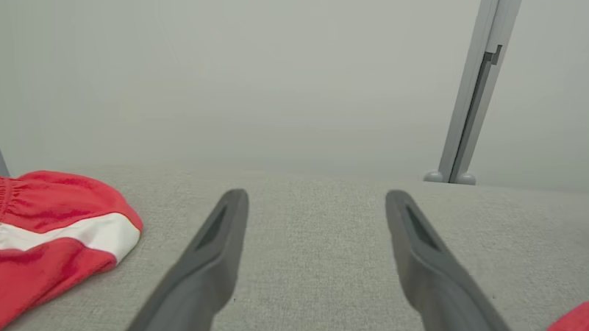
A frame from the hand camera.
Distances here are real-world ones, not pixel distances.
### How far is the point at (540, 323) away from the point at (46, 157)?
Approximately 36.9 in.

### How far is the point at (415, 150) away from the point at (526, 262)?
Approximately 17.2 in.

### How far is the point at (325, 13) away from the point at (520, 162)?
Approximately 19.5 in.

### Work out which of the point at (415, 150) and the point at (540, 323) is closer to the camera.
the point at (540, 323)

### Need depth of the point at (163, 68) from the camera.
Around 27.6 in.

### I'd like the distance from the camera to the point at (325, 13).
Maybe 24.6 in.

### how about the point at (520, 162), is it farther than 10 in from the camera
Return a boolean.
true

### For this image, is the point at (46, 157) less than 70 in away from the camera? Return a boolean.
true

